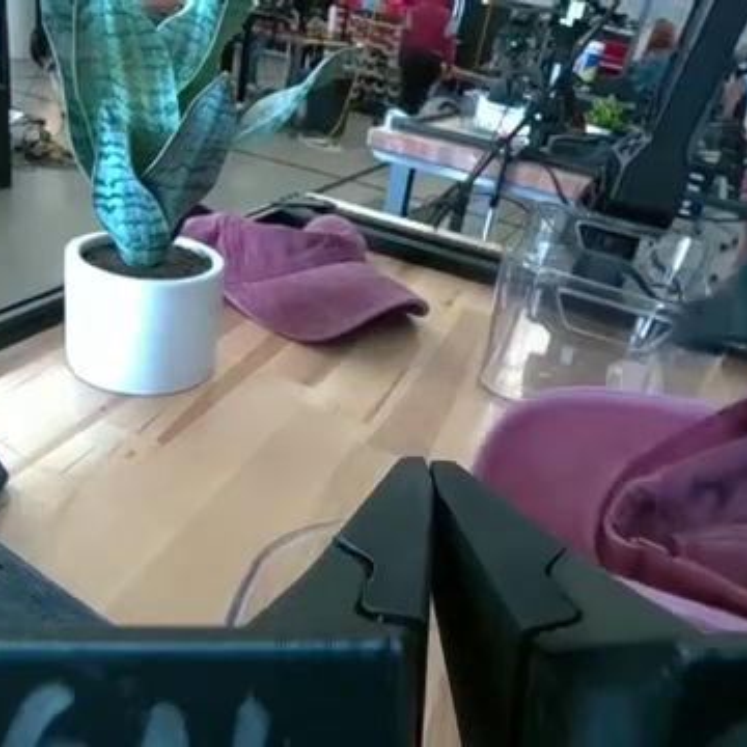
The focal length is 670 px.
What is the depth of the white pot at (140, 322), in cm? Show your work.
Real size ≈ 9.2 cm
Opposite edges: (65, 310), (218, 321)
Size in pixels = √((218 - 65)² + (321 - 310)²) = 153 px
Depth = focal length · real size / size in pixels = 670 · 9.2 / 153 = 40.3 cm
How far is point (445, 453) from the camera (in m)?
0.43
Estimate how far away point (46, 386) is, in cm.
41.0
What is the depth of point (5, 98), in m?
3.34
